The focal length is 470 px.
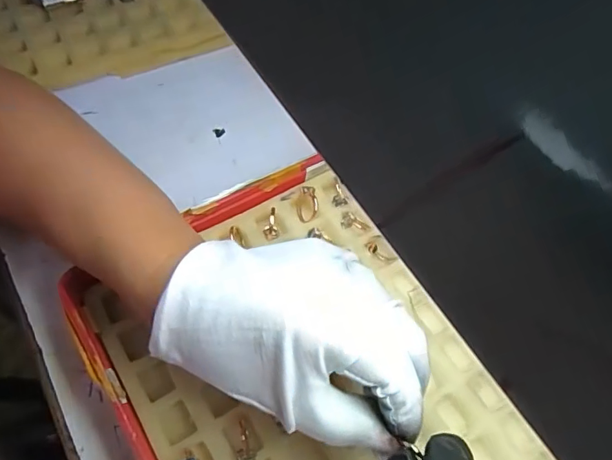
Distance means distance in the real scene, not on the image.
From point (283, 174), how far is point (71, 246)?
0.428 ft

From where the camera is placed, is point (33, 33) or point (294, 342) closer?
point (294, 342)

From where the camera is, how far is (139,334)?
0.261 m

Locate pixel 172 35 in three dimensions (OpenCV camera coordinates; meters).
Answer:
(-0.105, -0.151, 0.375)

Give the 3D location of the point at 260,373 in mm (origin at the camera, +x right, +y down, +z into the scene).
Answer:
(-19, 58, 186)

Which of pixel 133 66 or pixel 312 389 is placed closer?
pixel 312 389

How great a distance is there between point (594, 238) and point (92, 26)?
573mm

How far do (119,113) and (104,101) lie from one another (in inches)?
0.59

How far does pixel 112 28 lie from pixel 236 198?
19.2 cm

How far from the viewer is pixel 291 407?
0.186 meters

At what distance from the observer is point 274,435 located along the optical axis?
241 millimetres

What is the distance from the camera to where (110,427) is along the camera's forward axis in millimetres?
252

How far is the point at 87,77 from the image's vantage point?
35.7 centimetres

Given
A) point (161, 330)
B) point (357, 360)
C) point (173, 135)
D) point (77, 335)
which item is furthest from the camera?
point (173, 135)

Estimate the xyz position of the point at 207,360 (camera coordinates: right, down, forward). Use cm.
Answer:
(-4.1, 5.4, 19.1)

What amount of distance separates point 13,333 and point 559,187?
0.766 meters

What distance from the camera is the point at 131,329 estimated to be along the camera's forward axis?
261mm

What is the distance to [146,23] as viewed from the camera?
0.375 m

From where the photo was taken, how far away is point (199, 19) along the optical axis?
391mm

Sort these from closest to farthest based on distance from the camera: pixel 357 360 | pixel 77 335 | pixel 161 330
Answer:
pixel 357 360 < pixel 161 330 < pixel 77 335

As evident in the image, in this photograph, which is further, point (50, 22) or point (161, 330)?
point (50, 22)

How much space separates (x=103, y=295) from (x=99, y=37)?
0.212 metres

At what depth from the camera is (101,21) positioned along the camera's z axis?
374 mm
